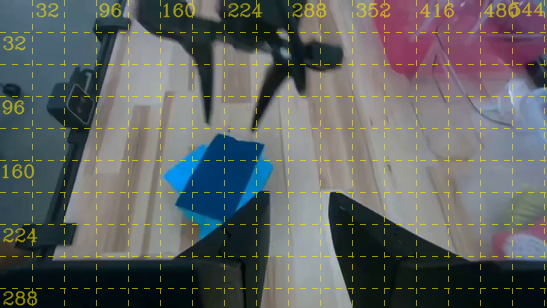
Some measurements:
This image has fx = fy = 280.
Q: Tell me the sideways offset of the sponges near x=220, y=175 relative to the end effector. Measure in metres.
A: left by 0.070
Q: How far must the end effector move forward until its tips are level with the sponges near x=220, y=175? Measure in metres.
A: 0.194
